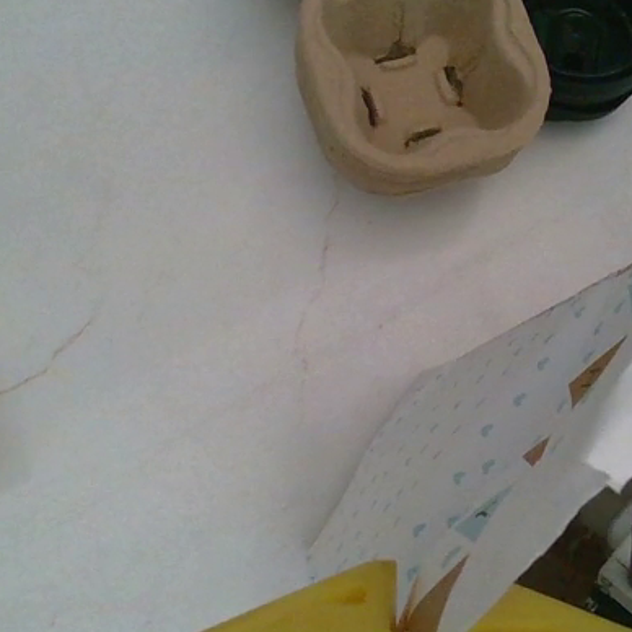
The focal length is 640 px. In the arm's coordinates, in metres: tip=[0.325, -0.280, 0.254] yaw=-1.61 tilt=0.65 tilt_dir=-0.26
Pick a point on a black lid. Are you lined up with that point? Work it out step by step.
Black lid: pixel (600, 17)
Spot straight below the gripper: (335, 508)
Offset right in the picture ≈ 0.141 m
Offset up in the picture ≈ 0.264 m
Picture right, in the arm's axes = (cos(yaw), sin(yaw)) = (cos(-1.61), sin(-1.61)) = (-0.039, -0.999)
Picture up, in the arm's axes = (-sin(yaw), cos(yaw)) = (0.999, -0.039)
Move = offset right * picture right + offset up * picture up = 0.141 * (-0.039, -0.999) + 0.264 * (0.999, -0.039) = (0.258, -0.151) m
New position = tip + move = (0.325, -0.280) + (0.258, -0.151) = (0.583, -0.431) m
Distance to move = sqrt(0.258^2 + (-0.151)^2) = 0.299 m
Lined up (within 0.02 m)? 0.299 >= 0.02, so no
